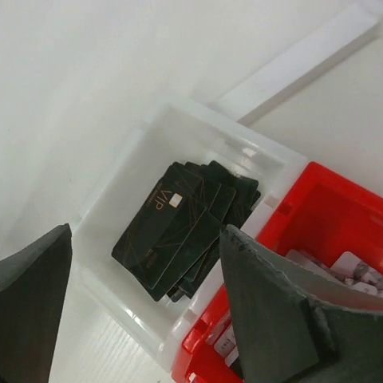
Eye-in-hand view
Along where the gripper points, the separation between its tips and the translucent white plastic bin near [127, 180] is 10.4 cm.
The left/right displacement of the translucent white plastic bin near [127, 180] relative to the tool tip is 1.5 cm left.
